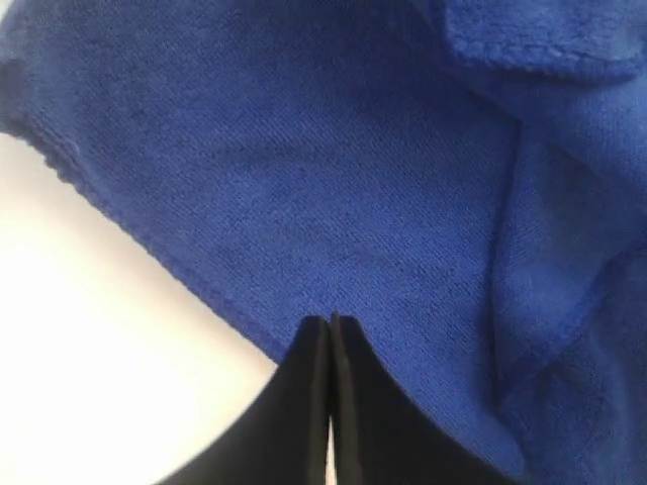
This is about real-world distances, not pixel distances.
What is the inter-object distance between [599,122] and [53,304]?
0.168m

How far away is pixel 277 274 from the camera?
0.147 meters

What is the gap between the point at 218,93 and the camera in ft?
0.464

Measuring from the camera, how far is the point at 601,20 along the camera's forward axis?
0.394ft

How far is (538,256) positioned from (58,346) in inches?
6.12

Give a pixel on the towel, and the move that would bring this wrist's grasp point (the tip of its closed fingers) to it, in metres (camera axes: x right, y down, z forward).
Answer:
(303,152), offset (-0.007, -0.052, 0.026)

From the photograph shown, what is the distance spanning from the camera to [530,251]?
15.3 cm

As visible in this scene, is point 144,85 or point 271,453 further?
point 144,85

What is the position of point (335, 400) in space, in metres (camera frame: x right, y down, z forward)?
(0.002, 0.033, 0.090)

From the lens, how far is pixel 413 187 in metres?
0.152

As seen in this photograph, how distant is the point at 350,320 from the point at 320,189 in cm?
5.0

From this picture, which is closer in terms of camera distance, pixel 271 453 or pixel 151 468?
pixel 271 453

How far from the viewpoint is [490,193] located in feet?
0.513

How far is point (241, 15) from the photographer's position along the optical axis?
140 millimetres

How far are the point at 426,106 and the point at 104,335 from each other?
12.6 centimetres

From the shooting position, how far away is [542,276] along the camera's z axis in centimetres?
15.3

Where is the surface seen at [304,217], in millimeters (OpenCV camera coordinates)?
(-5, -1, 148)
